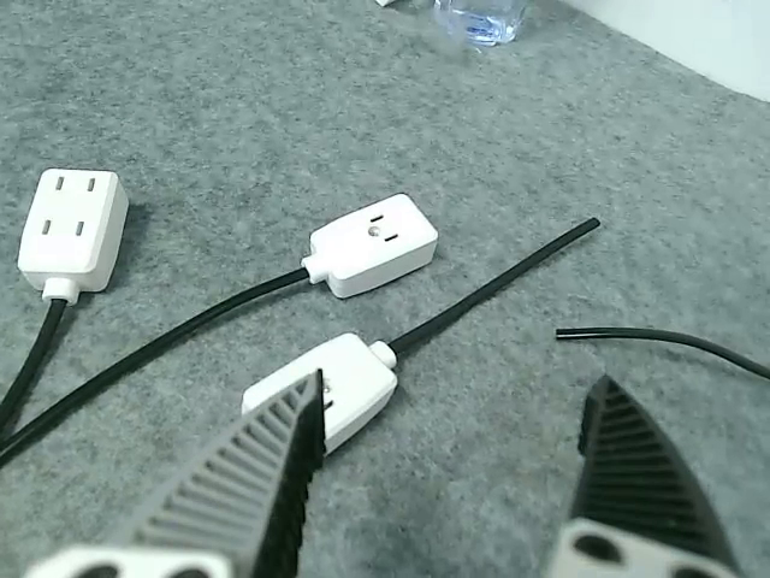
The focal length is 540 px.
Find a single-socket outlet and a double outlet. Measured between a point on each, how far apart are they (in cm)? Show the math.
Single-socket outlet: at (371, 245), depth ≈ 22.1 cm
Double outlet: at (72, 230), depth ≈ 20.5 cm
Gap across the image ≈ 11.2 cm
Depth gap = 22.1 - 20.5 = 1.6 cm
Total distance = √(gap across the image² + depth gap²) = √(11.2² + 1.6²) = 11.3 cm
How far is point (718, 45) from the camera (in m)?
0.372
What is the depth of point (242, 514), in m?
0.082
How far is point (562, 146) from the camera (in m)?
0.311
